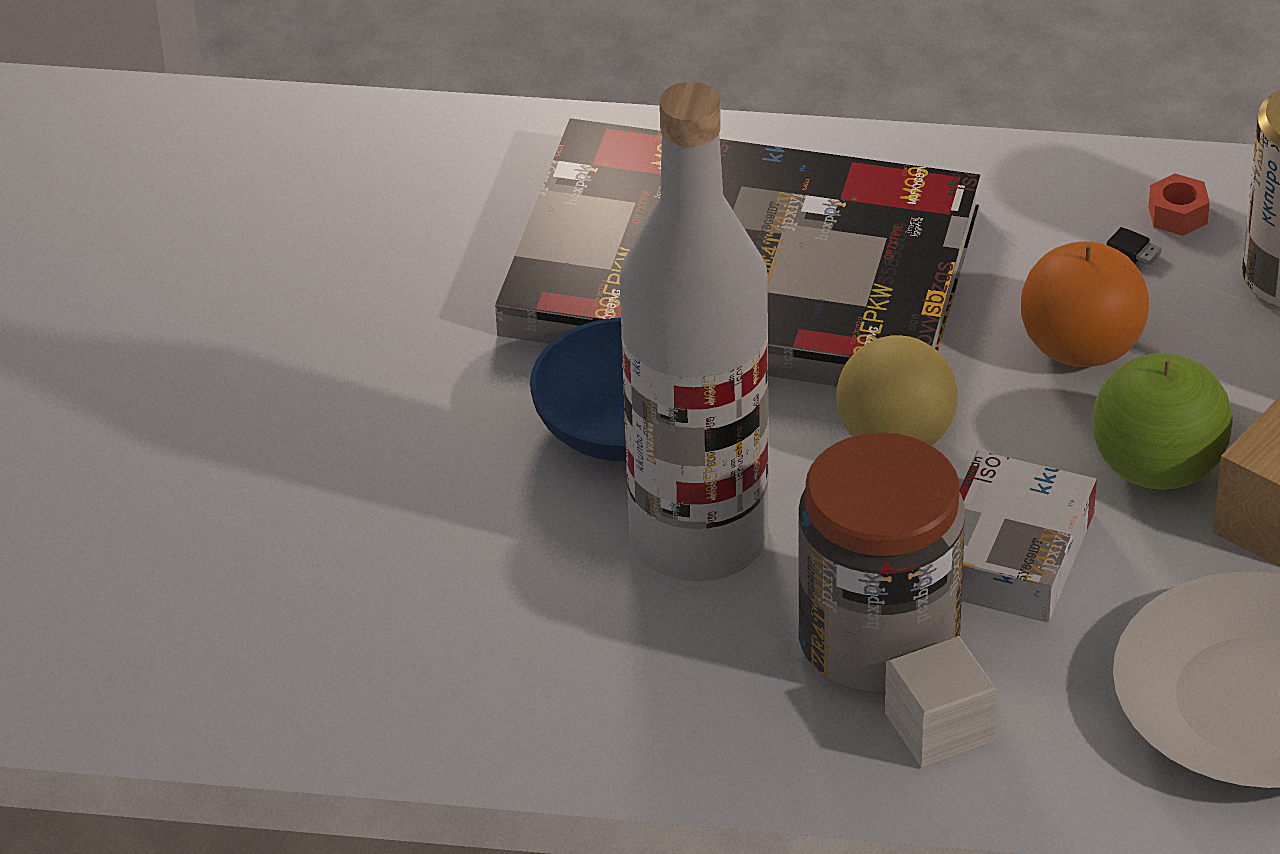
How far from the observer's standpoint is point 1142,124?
3937 millimetres

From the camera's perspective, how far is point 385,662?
2.15 metres

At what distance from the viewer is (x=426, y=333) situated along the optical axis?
2.34m

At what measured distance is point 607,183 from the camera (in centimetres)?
239.4

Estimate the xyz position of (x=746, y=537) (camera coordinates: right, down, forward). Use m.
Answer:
(0.057, 0.059, 2.182)

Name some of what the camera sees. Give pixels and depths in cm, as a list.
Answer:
- plug (1134, 246): 236.6 cm
- book (800, 212): 237.1 cm

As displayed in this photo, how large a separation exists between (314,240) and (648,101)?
1.61 meters

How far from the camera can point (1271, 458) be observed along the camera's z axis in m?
2.17

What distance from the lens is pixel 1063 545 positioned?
2.17 meters

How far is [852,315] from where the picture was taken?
2.31 m

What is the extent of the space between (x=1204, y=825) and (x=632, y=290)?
396mm

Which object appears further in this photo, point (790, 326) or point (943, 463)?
point (790, 326)

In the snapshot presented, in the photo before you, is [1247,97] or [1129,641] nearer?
[1129,641]

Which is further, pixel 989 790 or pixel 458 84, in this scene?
pixel 458 84

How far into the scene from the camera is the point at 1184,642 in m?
2.14

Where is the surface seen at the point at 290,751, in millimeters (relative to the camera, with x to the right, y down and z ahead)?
(-181, 168, 2110)

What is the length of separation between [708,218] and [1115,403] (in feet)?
0.94

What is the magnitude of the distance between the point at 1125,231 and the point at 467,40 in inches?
69.42
